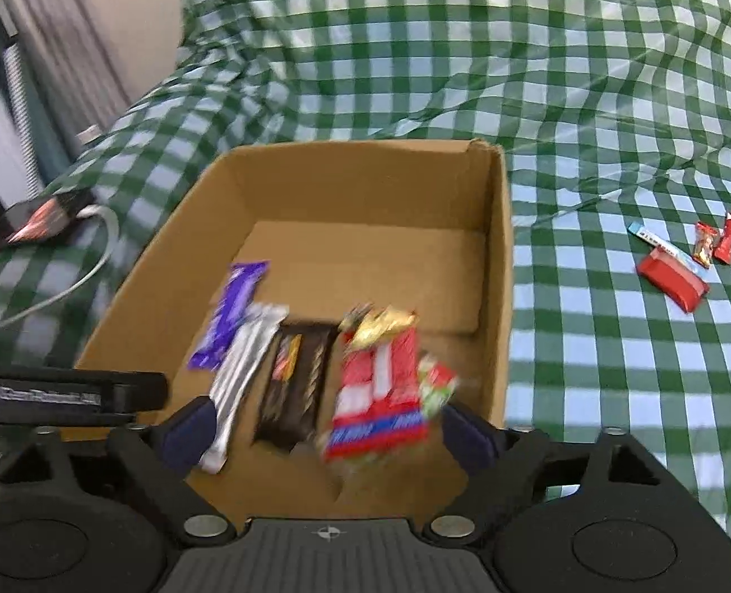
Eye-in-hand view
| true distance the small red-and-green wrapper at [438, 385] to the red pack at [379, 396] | 4.4 centimeters |
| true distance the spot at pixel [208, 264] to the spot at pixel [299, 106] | 35.5 centimeters |
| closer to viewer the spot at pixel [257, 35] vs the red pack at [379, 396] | the red pack at [379, 396] |
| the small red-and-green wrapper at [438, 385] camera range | 28.4 centimeters |
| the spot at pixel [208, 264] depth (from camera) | 40.3 centimeters |
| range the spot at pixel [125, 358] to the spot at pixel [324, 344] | 16.7 centimeters |
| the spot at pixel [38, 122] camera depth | 61.5 centimeters |
